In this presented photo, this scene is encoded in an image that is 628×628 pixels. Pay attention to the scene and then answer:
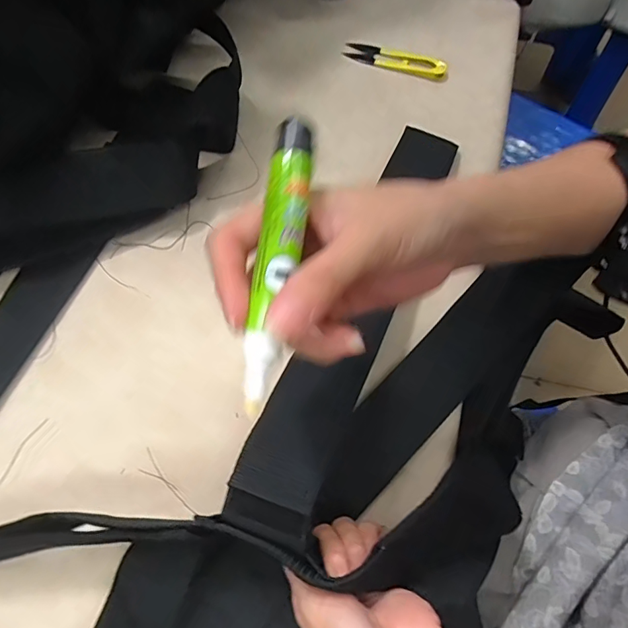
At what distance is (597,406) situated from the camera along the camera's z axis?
42.3 centimetres

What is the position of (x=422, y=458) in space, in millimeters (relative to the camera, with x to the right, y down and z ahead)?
(80, 106, 338)

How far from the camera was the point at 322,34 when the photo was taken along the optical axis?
0.459 metres

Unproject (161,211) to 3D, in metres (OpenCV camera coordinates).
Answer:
(-0.130, -0.088, 0.393)

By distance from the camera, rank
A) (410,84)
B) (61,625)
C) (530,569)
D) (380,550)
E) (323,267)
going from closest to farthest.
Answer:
(323,267) < (380,550) < (61,625) < (530,569) < (410,84)

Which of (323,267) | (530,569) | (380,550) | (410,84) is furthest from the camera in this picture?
(410,84)

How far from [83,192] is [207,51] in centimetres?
19.8

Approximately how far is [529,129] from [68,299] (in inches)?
31.15

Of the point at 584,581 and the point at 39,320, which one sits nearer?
the point at 584,581

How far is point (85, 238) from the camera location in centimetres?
40.0

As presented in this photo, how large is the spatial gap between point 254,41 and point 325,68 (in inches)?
3.14

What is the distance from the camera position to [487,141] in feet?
1.379

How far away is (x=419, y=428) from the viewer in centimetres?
33.6

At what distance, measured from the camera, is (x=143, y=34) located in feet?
1.235

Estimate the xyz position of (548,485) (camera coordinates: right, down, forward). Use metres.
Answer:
(0.195, 0.142, 0.381)

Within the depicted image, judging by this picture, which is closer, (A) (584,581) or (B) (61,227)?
(A) (584,581)

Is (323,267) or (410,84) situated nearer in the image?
(323,267)

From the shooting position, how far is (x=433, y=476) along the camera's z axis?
0.336 meters

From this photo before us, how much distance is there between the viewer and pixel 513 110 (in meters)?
0.800

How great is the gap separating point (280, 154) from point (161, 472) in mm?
264

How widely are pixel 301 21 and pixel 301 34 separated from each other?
0.056 ft

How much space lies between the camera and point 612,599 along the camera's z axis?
334mm

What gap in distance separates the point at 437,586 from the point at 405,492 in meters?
0.063
